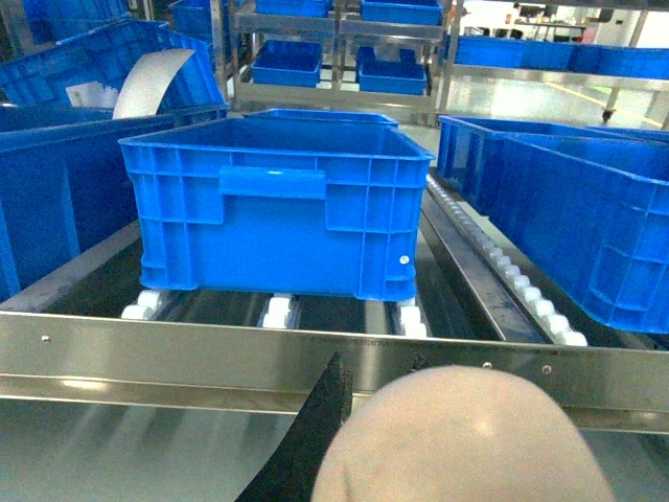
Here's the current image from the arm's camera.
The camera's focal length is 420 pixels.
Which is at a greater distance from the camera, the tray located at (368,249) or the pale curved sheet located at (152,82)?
the pale curved sheet
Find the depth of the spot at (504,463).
70 mm
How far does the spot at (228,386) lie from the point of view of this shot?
396 mm
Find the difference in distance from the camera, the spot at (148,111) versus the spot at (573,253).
212 mm
